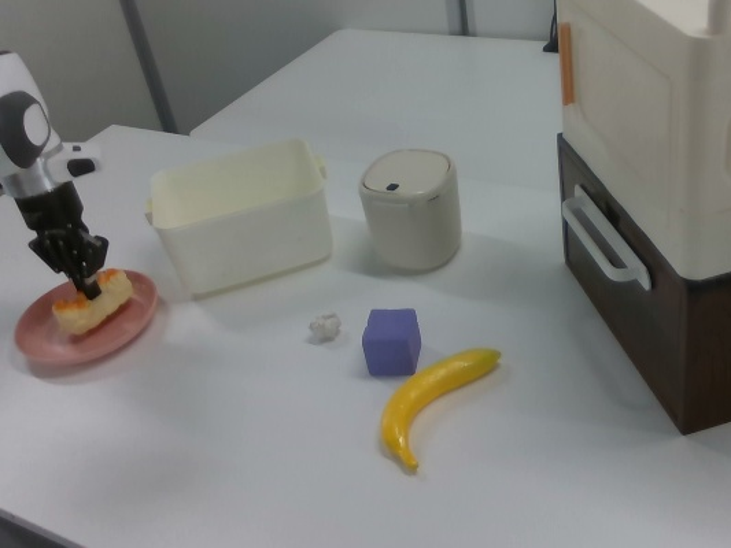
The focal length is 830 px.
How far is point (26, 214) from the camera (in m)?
1.094
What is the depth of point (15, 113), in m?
0.961
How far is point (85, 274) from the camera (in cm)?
116.0
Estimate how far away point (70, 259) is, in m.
1.140
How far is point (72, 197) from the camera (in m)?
1.112
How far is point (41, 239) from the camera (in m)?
1.154
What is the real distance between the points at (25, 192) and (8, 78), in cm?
14.9
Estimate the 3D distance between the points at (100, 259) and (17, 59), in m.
0.284
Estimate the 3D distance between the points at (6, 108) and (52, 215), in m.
0.187
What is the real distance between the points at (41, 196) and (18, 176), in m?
0.052
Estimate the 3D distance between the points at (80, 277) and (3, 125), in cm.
28.6
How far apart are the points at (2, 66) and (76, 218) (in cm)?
21.9
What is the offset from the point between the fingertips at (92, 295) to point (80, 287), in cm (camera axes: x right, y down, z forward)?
-1.2, -1.3, -1.4
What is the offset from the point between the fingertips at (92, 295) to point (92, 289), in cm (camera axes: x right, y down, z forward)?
0.8, -0.9, -1.9
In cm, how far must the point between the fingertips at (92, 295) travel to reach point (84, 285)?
2.9
